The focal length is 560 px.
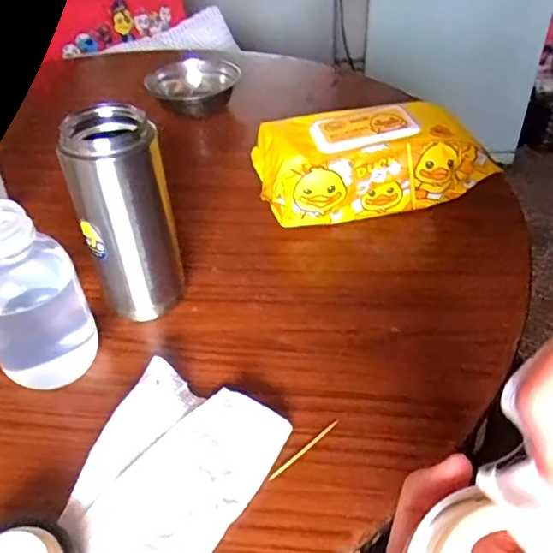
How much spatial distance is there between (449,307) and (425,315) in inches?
0.91

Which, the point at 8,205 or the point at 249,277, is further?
the point at 249,277

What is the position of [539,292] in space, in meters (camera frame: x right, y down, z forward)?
(0.712, 0.043, 1.512)

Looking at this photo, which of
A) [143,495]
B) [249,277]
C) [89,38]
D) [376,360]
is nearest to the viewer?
[143,495]

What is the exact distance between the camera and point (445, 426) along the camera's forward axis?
36.2 centimetres

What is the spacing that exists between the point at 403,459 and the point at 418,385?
0.06 meters

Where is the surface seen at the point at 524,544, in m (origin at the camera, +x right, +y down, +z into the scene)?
(0.072, 0.078, 0.163)

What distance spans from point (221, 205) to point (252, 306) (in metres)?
0.15

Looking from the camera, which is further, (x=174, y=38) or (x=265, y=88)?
(x=174, y=38)

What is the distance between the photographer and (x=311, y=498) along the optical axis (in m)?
0.33

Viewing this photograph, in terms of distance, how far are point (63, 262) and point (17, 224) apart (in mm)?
46

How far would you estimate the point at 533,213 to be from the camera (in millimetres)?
1732

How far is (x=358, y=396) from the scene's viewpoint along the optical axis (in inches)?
15.08

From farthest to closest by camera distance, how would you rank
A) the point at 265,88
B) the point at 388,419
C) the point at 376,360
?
the point at 265,88 > the point at 376,360 > the point at 388,419

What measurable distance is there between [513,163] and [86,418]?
192.5cm

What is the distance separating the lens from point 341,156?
487mm

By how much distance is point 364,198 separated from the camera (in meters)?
0.52

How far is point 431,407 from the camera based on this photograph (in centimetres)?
37.3

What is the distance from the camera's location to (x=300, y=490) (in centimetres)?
33.4

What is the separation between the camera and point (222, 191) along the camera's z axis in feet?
1.94

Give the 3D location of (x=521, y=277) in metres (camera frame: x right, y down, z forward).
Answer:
(0.203, 0.001, 0.463)

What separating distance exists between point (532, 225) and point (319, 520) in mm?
1586

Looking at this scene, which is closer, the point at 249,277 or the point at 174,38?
the point at 249,277
